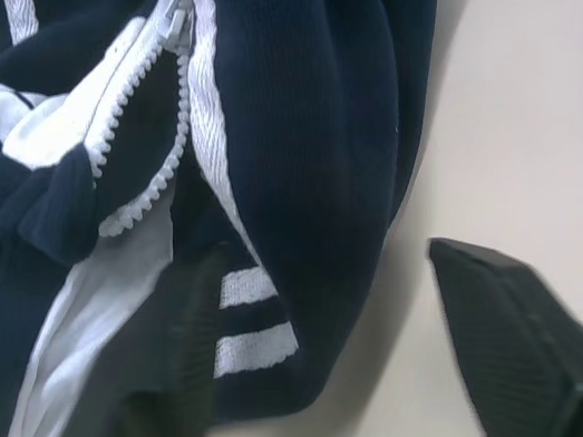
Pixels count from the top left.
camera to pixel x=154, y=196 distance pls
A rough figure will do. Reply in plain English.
Close to 13 cm.
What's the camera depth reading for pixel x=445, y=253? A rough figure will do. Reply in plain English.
Somewhere near 9 cm.
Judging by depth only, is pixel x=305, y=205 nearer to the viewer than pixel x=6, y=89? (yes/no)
yes
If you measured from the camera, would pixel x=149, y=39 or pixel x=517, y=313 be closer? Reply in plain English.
Pixel x=517, y=313, by the look of it.
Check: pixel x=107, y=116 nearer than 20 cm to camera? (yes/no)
yes
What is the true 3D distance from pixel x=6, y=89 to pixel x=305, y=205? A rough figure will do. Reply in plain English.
I get 13 cm.
